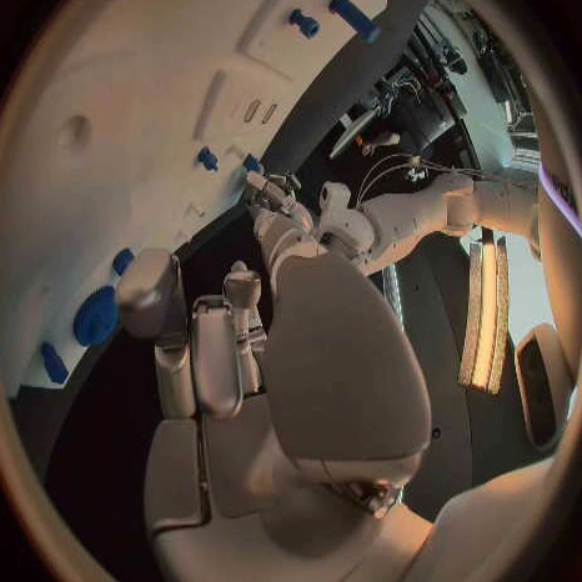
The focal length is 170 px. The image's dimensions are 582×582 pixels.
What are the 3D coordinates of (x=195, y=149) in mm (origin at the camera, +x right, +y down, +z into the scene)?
(-88, -105, 119)

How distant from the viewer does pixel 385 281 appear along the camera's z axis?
7.278 feet

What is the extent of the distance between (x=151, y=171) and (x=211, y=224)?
22.4cm

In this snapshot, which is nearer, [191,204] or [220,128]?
[220,128]

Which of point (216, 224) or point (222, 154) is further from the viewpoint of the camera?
point (216, 224)

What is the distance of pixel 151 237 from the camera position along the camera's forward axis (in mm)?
147

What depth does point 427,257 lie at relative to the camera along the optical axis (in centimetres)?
182.5

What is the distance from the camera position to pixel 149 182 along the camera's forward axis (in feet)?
0.309

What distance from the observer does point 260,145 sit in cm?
22.7

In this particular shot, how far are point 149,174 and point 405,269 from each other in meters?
2.662

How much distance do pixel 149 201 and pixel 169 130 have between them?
0.057 meters

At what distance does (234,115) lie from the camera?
0.117 metres

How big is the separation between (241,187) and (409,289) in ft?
7.534

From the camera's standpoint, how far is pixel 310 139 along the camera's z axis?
1.424 feet

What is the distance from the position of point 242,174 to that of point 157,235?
0.550 feet

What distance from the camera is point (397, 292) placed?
6.435ft

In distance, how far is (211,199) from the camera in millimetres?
227

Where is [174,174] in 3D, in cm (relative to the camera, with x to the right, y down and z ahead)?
(-10.6, -8.6, 11.7)

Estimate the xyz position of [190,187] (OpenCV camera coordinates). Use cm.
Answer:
(-11.4, -9.5, 15.7)

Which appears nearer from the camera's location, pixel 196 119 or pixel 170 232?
pixel 196 119

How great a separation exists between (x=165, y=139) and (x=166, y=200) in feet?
0.210

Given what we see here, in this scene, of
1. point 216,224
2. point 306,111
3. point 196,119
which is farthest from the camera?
point 216,224

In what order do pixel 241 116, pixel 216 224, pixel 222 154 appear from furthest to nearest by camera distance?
pixel 216 224
pixel 222 154
pixel 241 116
